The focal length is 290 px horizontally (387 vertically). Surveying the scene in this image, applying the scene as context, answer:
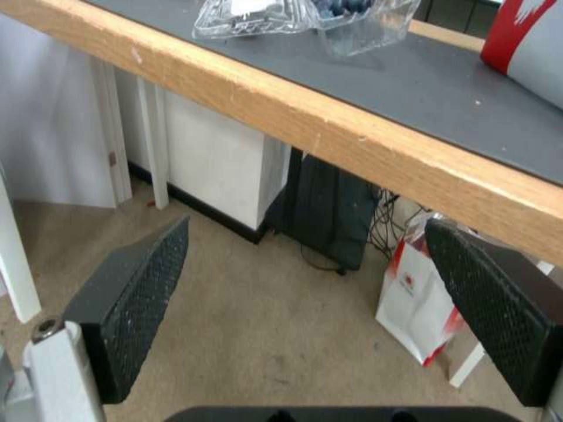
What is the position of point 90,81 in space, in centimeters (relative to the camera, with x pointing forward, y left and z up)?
(98.9, 67.6, 34.7)

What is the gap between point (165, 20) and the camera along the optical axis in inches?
10.55

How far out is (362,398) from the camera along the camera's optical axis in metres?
0.879

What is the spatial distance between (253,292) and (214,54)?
91.0 centimetres

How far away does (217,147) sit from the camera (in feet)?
3.638

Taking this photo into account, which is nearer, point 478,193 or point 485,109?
point 478,193

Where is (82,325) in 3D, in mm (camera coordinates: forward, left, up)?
(66, 47, -20)

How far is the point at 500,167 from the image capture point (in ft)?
0.551

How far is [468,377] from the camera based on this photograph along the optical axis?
0.964 metres

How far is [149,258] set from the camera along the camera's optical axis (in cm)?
8.6

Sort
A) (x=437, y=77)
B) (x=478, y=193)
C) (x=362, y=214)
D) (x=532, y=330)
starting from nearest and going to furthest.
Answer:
(x=532, y=330) < (x=478, y=193) < (x=437, y=77) < (x=362, y=214)

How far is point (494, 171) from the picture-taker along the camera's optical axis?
0.162 metres

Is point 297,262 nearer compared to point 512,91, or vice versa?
point 512,91

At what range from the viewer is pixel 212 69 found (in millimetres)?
200

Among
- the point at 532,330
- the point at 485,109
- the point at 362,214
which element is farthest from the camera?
the point at 362,214

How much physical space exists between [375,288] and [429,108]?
1.021 metres

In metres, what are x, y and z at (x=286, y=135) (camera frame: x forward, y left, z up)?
(0.190, -0.003, 0.039)

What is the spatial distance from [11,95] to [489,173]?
138.6 cm

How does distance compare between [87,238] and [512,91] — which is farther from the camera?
[87,238]

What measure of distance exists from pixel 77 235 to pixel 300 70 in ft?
4.107

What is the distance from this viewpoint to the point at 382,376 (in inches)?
36.41

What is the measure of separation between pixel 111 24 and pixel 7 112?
116.2 centimetres

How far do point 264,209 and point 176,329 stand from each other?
492 mm
